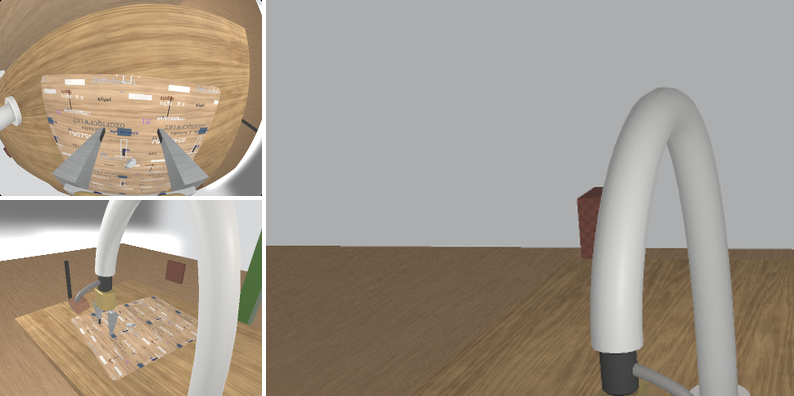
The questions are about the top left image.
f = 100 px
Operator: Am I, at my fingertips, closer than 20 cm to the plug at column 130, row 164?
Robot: Yes.
